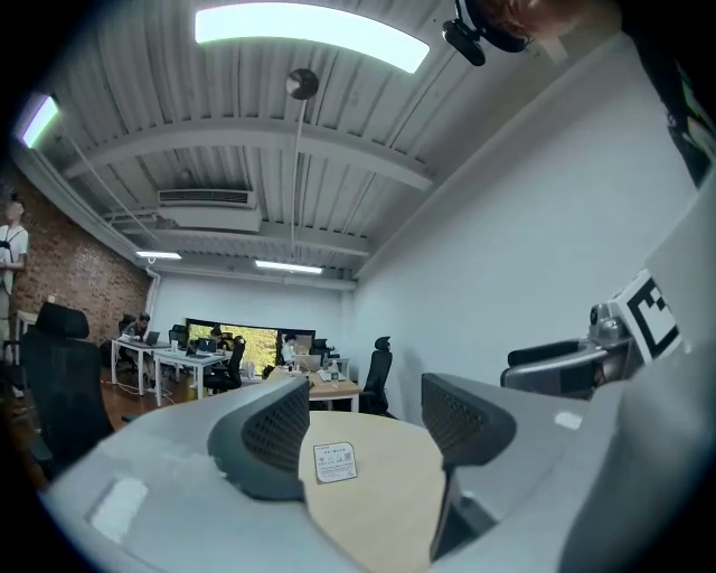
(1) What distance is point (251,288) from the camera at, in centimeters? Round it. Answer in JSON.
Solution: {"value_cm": 362}
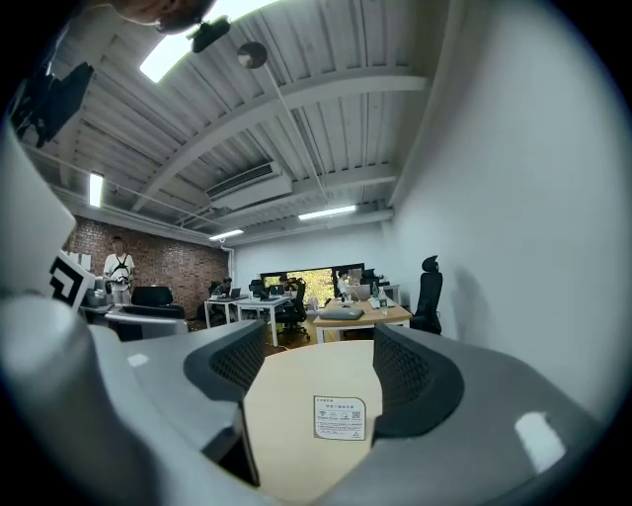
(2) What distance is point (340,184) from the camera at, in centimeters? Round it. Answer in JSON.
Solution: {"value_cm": 242}
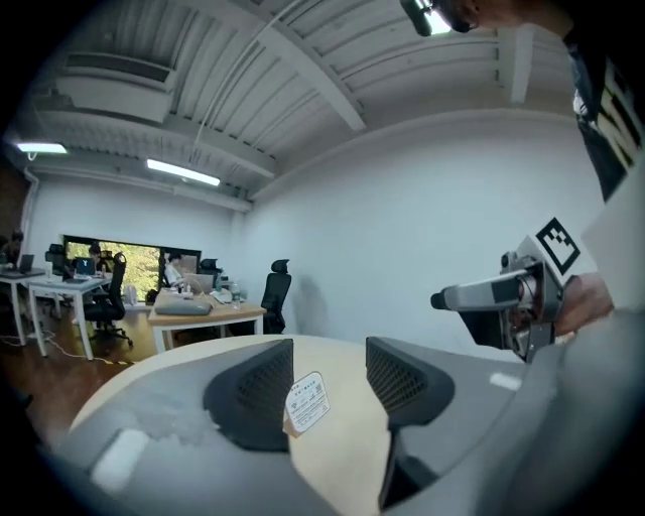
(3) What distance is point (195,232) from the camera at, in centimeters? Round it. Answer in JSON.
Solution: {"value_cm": 269}
